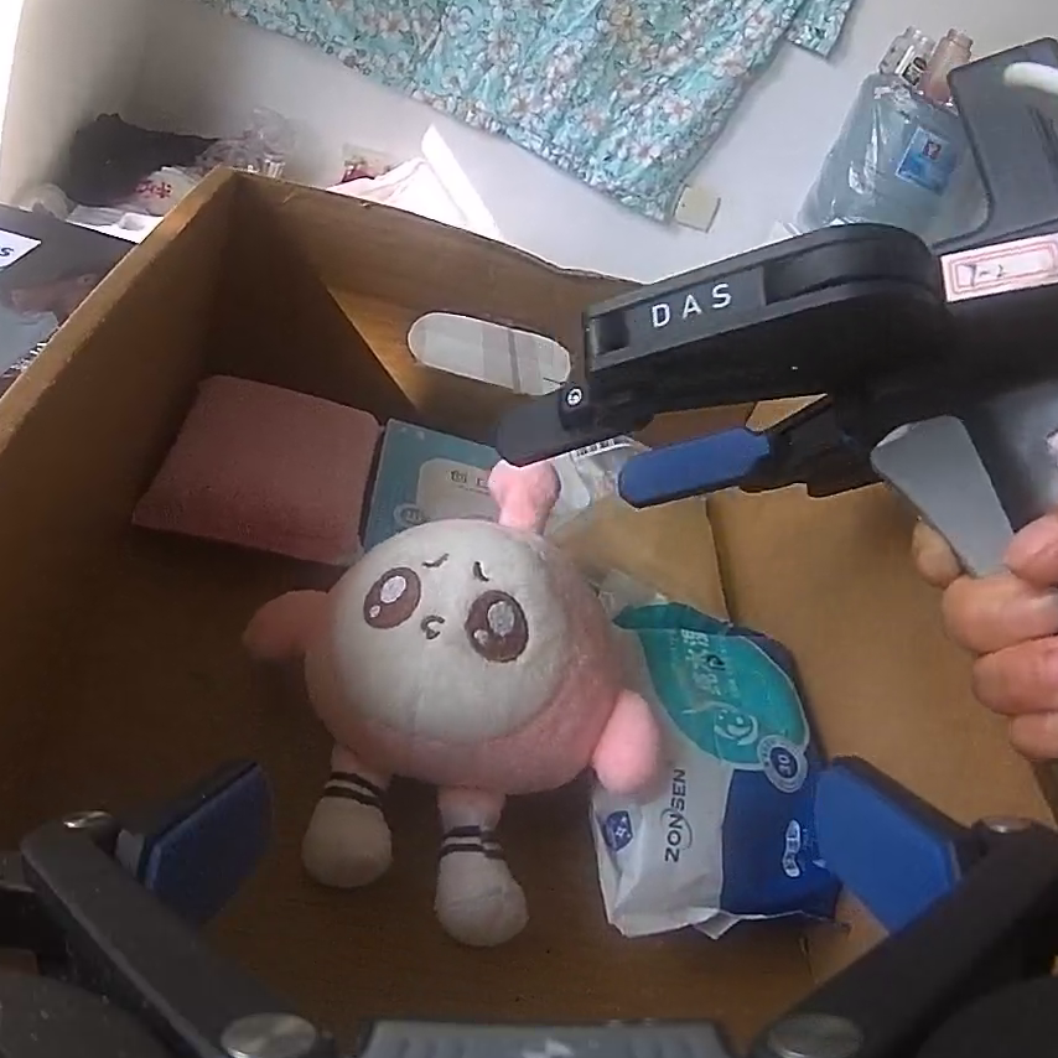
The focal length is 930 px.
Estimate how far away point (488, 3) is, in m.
1.630
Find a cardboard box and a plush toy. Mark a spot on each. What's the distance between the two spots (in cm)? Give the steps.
Cardboard box: pixel (36, 655), depth ~ 24.1 cm
Plush toy: pixel (462, 660), depth ~ 26.4 cm
Offset in the image plane ~ 12.6 cm
Depth offset = 26.4 - 24.1 = 2.3 cm
Straight-line distance = sqrt(offset in the image plane**2 + depth offset**2) = sqrt(12.6**2 + 2.3**2) = 12.8 cm
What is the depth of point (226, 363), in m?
0.418
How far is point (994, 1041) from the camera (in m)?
0.055
